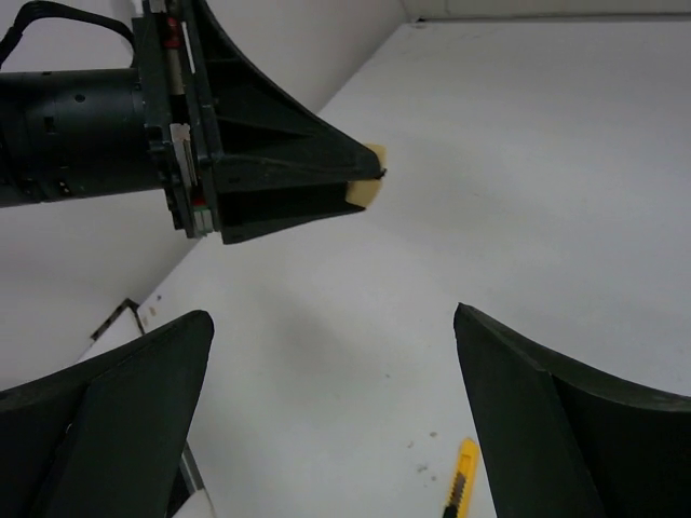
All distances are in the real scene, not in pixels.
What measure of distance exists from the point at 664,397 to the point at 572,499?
23 mm

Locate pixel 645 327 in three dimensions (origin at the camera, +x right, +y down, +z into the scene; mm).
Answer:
(217, 48, 308)

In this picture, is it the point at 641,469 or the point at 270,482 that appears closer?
the point at 641,469

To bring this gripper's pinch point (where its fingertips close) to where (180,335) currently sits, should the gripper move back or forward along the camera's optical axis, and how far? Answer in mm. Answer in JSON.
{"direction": "back", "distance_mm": 28}

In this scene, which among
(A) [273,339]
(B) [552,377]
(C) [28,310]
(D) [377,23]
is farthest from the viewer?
(D) [377,23]

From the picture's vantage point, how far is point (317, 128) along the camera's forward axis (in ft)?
0.67

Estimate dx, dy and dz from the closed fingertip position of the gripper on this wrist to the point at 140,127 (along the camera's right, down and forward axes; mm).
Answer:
(-84, -77, 33)

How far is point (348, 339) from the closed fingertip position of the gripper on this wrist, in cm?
30.5

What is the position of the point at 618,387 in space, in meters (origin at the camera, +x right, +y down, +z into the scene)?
(0.049, 0.023, 0.077)

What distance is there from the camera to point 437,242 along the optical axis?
0.45 m

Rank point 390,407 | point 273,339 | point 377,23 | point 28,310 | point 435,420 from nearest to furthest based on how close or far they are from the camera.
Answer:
point 435,420 → point 390,407 → point 273,339 → point 28,310 → point 377,23

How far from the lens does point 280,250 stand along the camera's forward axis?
0.59m

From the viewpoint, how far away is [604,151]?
40.6 centimetres

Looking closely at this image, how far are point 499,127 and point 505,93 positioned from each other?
0.06 meters

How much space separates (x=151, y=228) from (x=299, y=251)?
0.31m

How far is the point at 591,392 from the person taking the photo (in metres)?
0.07

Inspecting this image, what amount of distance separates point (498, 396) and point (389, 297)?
13.46 inches

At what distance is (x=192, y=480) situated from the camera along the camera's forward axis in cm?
45.4

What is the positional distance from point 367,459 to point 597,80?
45.6 cm

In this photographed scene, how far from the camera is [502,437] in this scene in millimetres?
104

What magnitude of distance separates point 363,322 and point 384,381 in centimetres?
7.3

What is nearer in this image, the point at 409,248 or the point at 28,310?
the point at 409,248

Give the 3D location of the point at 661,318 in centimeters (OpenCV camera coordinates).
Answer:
(22.7, 4.1, 30.5)

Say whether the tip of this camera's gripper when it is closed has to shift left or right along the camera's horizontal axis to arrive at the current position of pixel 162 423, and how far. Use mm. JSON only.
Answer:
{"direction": "left", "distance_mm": 42}

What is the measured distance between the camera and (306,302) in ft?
1.68

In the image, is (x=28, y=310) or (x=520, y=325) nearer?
(x=520, y=325)

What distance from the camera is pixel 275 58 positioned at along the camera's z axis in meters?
0.72
